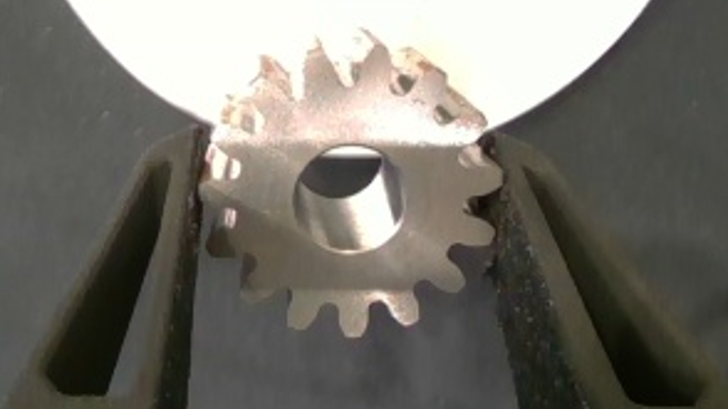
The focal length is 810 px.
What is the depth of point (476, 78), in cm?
16.3
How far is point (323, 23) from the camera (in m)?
0.161
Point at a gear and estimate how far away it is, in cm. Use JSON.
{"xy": [347, 246], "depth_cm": 11.5}
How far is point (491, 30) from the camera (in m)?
0.161
